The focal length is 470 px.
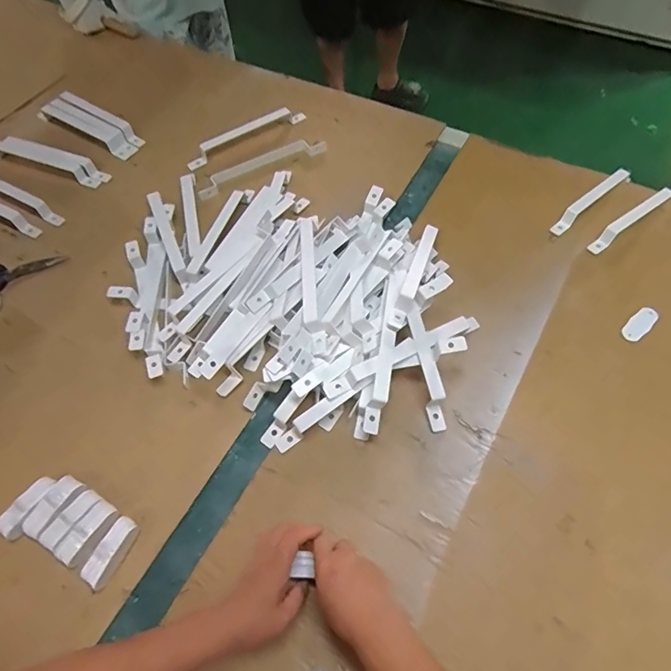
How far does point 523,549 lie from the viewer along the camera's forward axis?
1.868ft

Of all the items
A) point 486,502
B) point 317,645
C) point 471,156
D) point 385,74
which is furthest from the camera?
point 385,74

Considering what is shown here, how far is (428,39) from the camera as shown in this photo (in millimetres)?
2088

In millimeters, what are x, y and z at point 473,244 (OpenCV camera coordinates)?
(239, -158, 812)

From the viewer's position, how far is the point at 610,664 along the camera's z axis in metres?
0.508

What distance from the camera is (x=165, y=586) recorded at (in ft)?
1.820

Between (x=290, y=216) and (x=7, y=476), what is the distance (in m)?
0.593

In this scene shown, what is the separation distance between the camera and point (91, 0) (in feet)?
3.815

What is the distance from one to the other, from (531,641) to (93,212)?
1.012 meters

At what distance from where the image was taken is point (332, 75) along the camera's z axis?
6.484ft

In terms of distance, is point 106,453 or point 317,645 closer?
point 317,645

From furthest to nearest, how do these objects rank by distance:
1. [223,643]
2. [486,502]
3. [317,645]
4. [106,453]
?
[106,453] → [486,502] → [317,645] → [223,643]

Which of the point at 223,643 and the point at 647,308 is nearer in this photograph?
the point at 223,643

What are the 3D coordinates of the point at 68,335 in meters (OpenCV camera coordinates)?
(-0.422, 0.000, 0.743)

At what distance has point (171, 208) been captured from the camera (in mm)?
851

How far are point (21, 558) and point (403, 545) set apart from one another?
471 millimetres

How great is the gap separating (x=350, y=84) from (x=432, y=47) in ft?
1.444

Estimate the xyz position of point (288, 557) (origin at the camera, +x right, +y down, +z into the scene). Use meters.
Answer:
(-0.051, 0.238, 0.504)

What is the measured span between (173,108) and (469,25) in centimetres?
167.8

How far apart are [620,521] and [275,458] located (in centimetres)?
44.0

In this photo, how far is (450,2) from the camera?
195.4 cm

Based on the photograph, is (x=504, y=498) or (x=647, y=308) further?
(x=647, y=308)

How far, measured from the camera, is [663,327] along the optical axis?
0.717 meters
